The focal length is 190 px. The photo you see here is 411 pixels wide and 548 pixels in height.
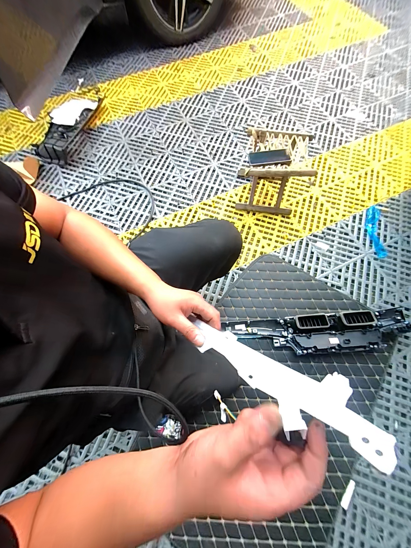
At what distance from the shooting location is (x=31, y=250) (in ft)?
0.726

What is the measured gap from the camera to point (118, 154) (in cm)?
115.6

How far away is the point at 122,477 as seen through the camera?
0.221 metres

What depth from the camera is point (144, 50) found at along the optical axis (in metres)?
1.580

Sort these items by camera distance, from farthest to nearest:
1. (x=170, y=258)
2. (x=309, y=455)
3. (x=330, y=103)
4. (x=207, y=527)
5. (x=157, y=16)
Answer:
(x=157, y=16) > (x=330, y=103) > (x=207, y=527) > (x=170, y=258) > (x=309, y=455)

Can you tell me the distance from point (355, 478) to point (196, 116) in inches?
74.90

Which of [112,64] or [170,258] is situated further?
[112,64]

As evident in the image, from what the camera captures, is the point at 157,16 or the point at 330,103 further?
the point at 157,16

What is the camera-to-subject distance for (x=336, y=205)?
40.14 inches

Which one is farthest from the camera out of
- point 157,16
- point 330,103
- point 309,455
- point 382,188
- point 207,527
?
point 157,16

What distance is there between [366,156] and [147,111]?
139.2cm

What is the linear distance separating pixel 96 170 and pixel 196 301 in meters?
1.202

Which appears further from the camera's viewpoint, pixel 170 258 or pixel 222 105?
pixel 222 105

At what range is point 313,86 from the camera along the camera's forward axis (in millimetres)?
1353

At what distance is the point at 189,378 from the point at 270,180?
1042mm

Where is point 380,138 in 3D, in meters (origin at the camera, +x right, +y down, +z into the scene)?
(1.051, -0.815, 1.165)

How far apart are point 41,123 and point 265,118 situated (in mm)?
1459

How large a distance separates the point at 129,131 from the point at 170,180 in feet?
1.566

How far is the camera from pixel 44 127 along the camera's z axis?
127.3cm

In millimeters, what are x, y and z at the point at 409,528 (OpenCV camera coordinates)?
(650, 810, 617)

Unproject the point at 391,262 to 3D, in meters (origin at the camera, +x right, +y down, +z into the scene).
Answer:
(0.866, -0.053, 0.903)

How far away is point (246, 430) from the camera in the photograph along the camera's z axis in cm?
17.0

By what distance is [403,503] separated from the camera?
63.7cm
